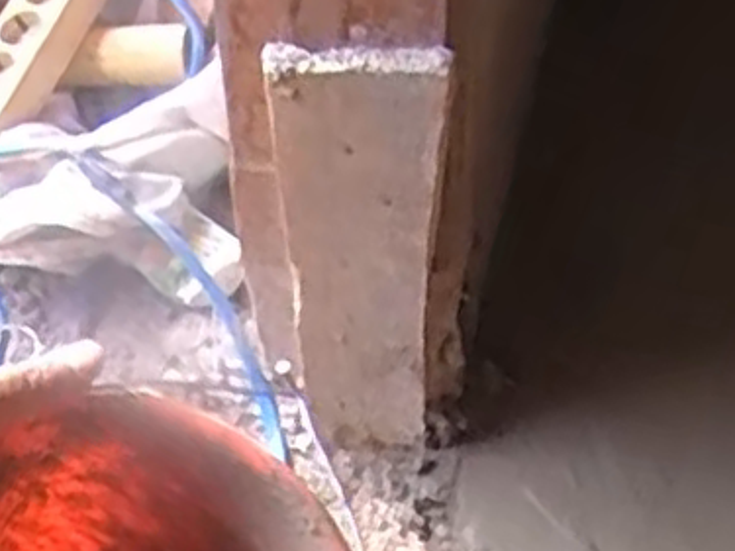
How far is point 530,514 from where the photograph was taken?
2.329 ft

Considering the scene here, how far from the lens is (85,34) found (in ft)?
3.060

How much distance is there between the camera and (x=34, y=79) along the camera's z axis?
3.032 feet

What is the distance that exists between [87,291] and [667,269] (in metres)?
0.667

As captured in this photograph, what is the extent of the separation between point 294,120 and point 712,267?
876 millimetres

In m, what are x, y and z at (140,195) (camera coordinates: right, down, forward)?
(-0.158, -0.056, 0.818)

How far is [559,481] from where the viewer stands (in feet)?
2.337

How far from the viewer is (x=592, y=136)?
1.023 meters

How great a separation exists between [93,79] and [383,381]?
41.6cm

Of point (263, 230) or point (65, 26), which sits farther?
point (65, 26)

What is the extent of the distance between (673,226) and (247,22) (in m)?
0.708

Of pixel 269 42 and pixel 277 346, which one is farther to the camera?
pixel 277 346

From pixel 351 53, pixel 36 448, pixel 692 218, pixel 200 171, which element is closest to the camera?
pixel 36 448

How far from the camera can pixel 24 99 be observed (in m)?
0.921

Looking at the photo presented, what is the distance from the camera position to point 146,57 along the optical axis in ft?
3.244

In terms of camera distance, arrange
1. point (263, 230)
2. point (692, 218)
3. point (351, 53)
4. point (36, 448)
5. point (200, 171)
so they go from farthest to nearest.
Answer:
point (692, 218) → point (200, 171) → point (263, 230) → point (351, 53) → point (36, 448)

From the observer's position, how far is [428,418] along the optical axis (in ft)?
2.401

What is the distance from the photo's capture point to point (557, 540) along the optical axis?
695mm

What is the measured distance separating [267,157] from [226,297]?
0.188m

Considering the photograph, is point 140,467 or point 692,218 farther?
point 692,218

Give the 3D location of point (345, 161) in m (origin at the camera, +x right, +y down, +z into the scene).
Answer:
(-0.011, -0.059, 0.612)

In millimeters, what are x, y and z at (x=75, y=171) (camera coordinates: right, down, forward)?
(-201, -71, 809)

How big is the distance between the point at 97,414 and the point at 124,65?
533 millimetres
